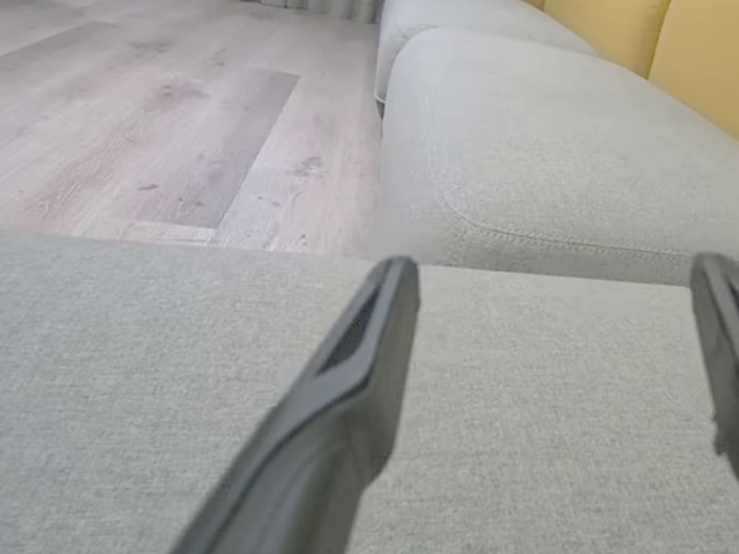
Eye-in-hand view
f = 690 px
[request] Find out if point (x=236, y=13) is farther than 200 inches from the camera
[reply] No
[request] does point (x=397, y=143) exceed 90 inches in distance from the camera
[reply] No
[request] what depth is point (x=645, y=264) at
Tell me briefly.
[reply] About 23.4 inches from the camera.
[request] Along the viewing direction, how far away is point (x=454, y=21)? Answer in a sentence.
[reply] It's 66.8 inches away.
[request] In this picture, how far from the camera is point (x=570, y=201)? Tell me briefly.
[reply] Maybe 24.9 inches.
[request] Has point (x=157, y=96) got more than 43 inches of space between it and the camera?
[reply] Yes
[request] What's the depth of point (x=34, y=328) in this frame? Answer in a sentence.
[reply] That's 13.1 inches.
